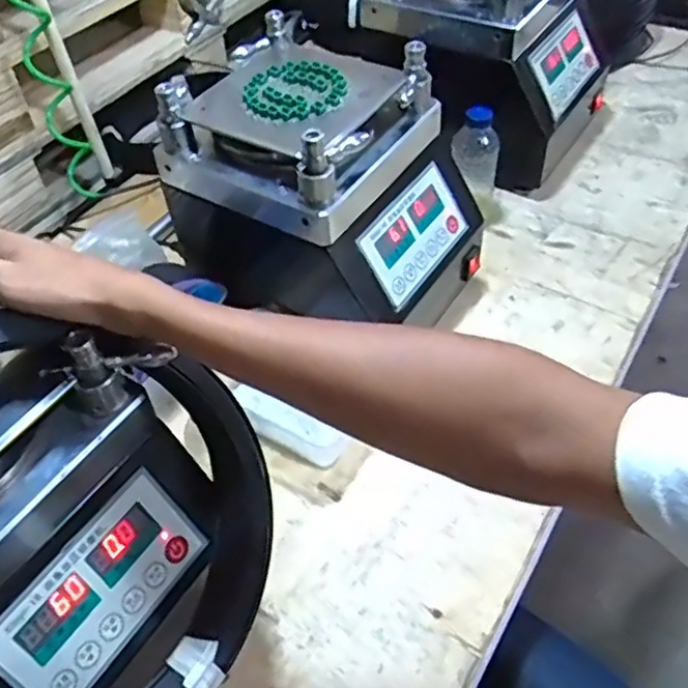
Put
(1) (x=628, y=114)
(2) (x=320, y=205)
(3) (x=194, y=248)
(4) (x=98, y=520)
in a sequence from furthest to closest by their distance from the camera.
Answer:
(1) (x=628, y=114), (3) (x=194, y=248), (2) (x=320, y=205), (4) (x=98, y=520)

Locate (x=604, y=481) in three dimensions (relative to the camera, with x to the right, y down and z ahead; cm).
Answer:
(11.8, 6.2, 32.3)

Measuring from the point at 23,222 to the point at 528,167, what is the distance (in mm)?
767

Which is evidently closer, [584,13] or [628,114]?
[584,13]

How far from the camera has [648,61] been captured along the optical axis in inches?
47.21

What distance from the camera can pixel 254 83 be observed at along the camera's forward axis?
67.9 cm

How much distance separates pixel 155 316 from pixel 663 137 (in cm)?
96.3

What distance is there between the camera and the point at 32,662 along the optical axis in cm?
45.0

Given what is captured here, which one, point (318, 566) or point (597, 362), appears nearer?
point (318, 566)

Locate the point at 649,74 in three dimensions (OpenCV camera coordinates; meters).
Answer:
(0.515, -0.458, 1.165)

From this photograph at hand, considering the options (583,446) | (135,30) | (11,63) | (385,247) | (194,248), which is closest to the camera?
(583,446)

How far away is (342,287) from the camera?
0.663 metres

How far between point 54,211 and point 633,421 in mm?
992

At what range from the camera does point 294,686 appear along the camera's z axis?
1.908ft

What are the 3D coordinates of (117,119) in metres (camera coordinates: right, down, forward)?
(-0.387, -0.383, 1.122)

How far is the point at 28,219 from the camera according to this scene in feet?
3.424

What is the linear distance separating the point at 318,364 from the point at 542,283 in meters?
0.567

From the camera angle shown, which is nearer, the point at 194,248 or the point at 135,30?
the point at 194,248

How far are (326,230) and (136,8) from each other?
2.855ft

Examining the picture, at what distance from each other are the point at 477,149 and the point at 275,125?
33.3 cm

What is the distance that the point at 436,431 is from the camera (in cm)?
36.9

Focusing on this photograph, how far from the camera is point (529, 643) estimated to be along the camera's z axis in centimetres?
70.4

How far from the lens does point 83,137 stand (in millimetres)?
1008
